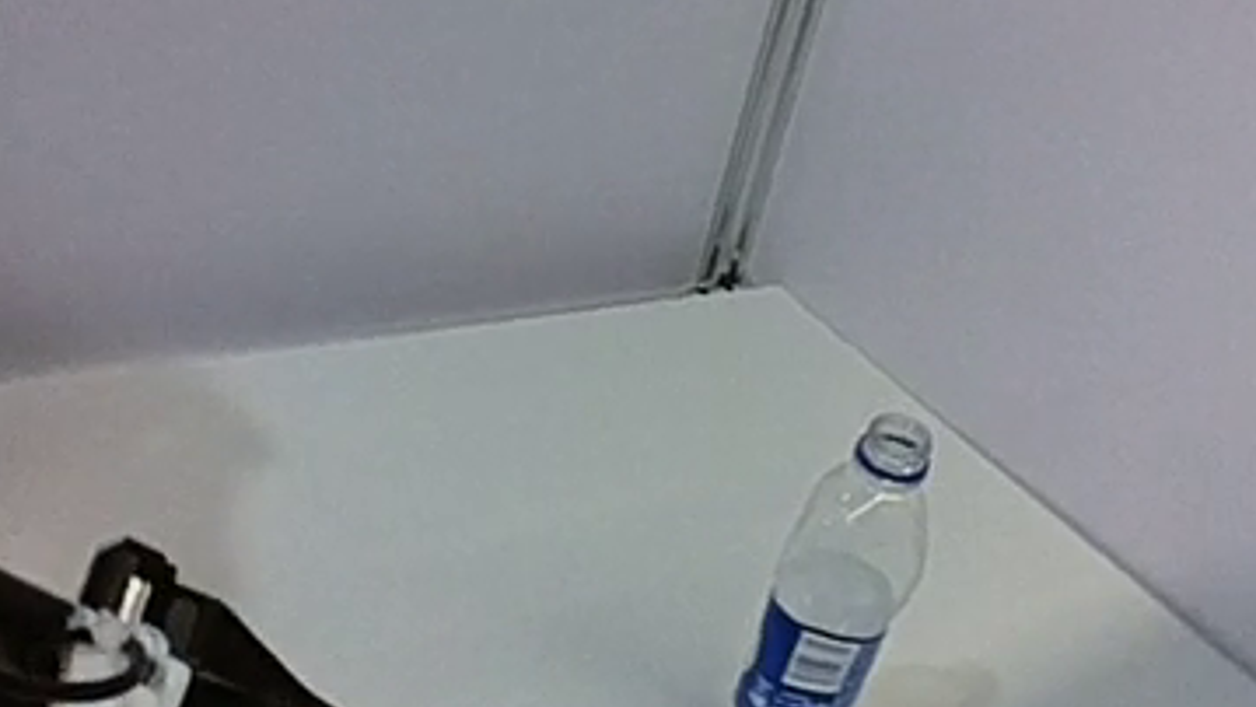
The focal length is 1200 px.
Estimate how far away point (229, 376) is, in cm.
73.4
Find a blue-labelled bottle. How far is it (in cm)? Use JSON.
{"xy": [848, 572], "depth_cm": 47.4}
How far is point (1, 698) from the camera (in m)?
0.26
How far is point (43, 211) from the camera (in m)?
0.69
